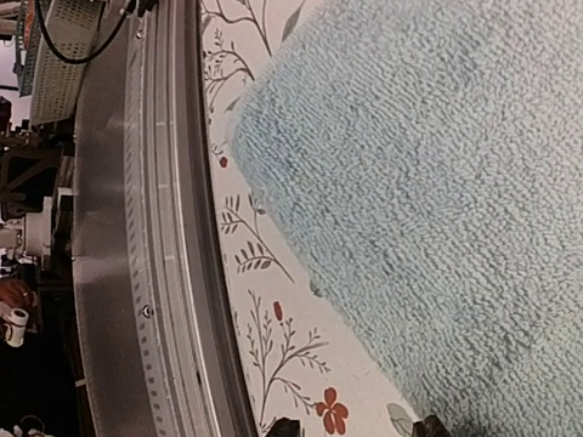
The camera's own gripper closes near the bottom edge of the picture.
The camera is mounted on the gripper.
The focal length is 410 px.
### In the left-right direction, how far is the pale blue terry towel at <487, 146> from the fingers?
3.3 cm right

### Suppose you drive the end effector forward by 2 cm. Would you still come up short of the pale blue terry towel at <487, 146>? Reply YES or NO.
YES

